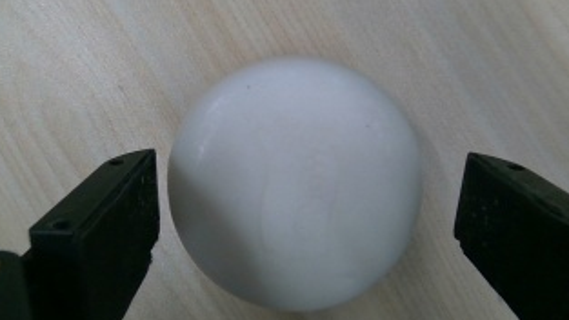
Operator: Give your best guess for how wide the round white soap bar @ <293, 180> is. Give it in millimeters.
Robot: 61mm
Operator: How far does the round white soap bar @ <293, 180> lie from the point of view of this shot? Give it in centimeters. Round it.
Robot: 9cm
